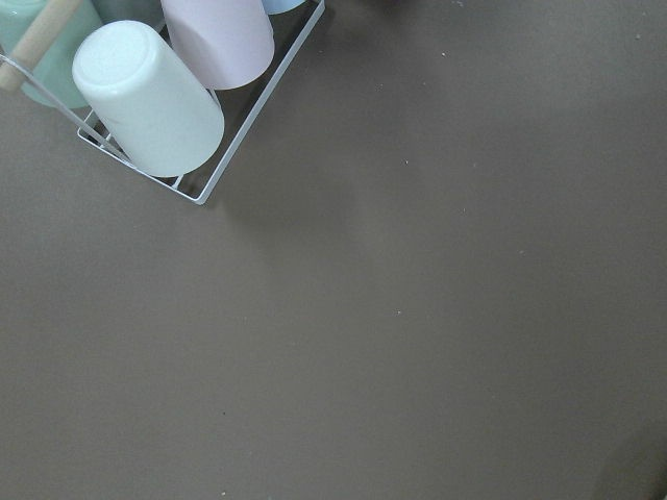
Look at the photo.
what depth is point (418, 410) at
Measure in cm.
Close to 39.5 cm.
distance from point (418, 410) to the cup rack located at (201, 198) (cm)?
Approximately 25.7 cm.
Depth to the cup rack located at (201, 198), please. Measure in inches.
It's roughly 16.7 in from the lens.
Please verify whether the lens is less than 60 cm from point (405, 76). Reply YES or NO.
YES
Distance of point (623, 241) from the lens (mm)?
The camera is 414 mm from point (623, 241).
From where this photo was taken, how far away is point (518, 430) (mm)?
The camera is 390 mm from point (518, 430).
